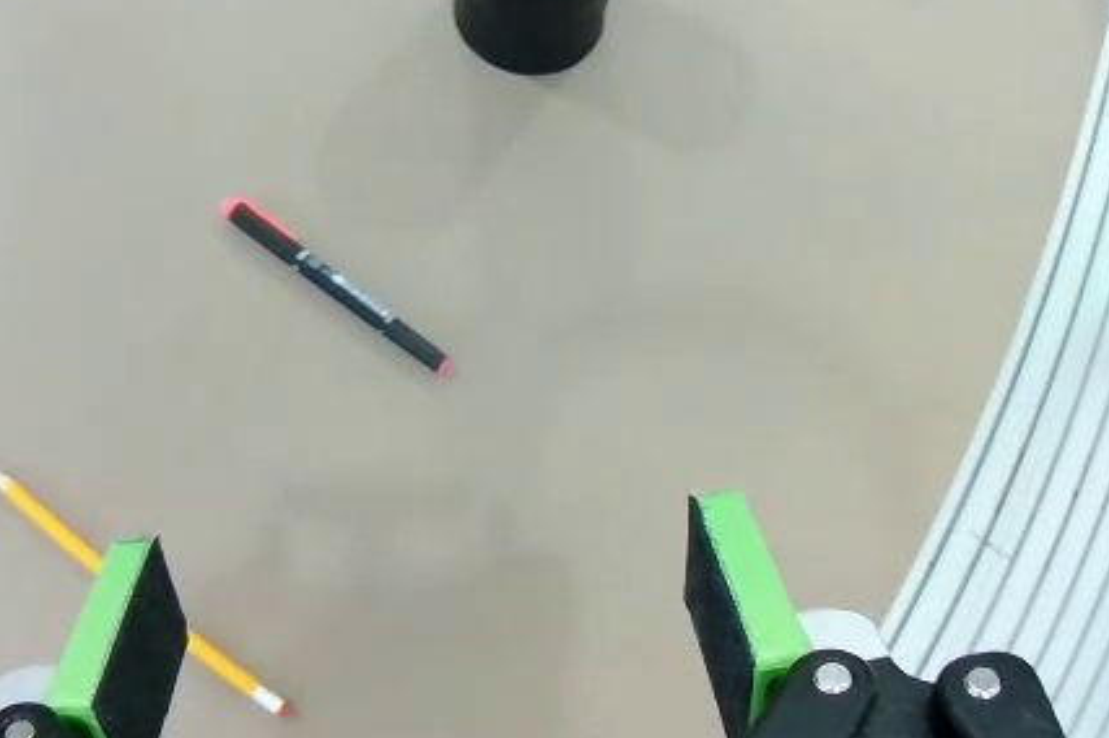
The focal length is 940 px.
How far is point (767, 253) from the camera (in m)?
0.461
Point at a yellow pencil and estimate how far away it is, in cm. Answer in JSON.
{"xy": [6, 482], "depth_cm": 42.5}
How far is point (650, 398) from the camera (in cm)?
44.1
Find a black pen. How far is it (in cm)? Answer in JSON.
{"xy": [248, 219], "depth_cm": 45.7}
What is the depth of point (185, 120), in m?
0.482
